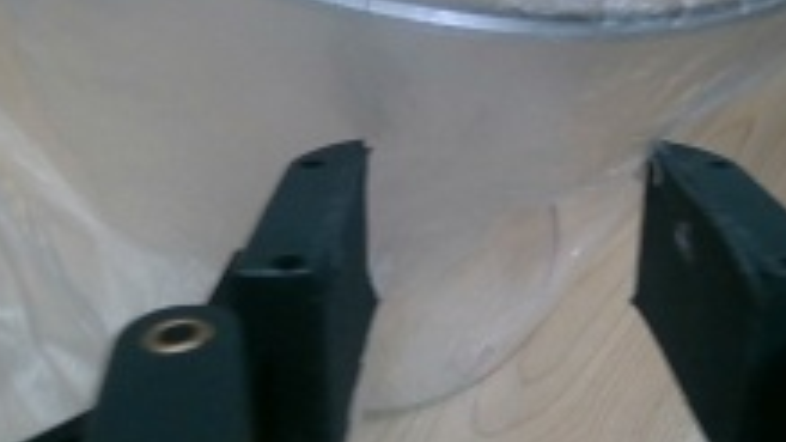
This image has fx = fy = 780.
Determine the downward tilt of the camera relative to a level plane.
57°
